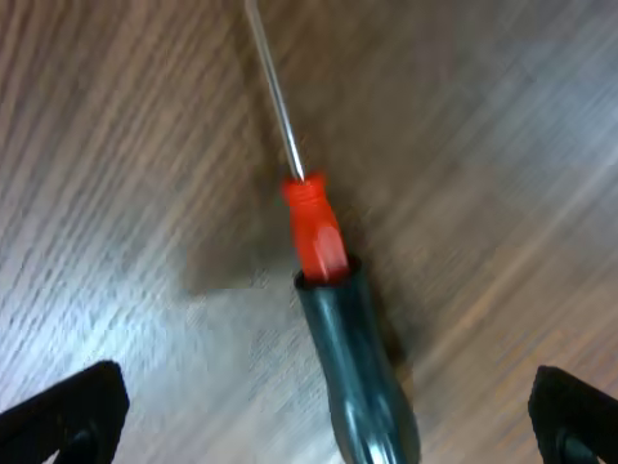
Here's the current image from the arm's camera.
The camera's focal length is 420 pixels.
**Question:** What is the fingertip distance to the screwdriver near column 337, row 309, in centimeters?
**Answer:** Straight-line range from the fingertips to the screwdriver near column 337, row 309: 1.7 centimetres.

